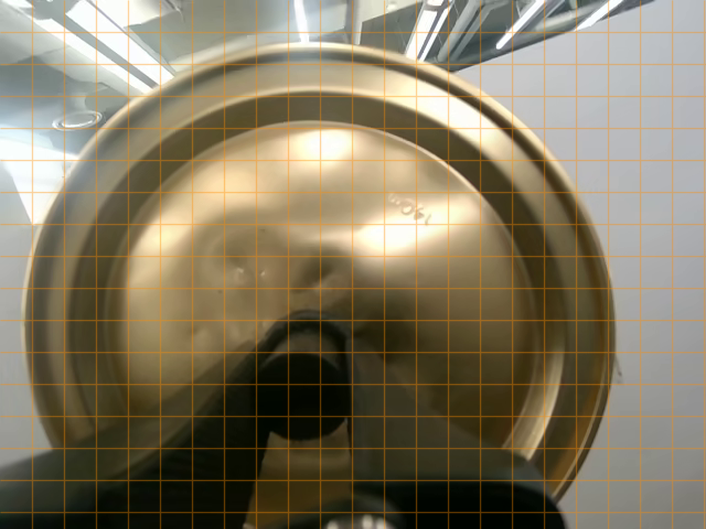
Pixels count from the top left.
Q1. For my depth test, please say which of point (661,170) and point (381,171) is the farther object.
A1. point (661,170)

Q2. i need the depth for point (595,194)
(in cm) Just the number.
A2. 40.8

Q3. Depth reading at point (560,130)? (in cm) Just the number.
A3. 39.5

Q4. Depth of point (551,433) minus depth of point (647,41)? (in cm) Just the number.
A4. -23.9

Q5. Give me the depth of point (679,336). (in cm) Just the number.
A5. 42.8

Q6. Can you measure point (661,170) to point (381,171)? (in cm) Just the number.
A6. 38.4

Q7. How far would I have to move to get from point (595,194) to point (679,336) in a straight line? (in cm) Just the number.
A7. 17.1

